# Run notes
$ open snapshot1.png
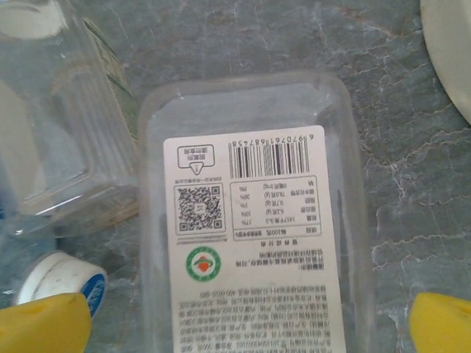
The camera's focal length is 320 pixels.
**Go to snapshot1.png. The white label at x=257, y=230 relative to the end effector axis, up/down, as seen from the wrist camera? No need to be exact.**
Up 7 millimeters

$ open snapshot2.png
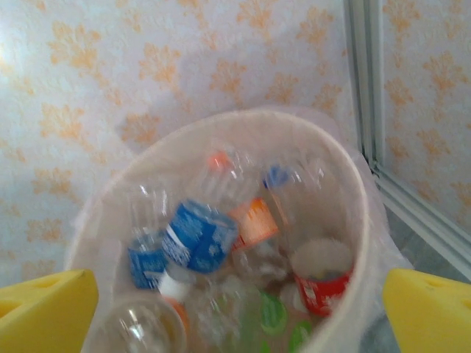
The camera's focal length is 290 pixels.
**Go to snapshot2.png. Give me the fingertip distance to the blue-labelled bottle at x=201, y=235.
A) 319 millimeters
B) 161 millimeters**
B

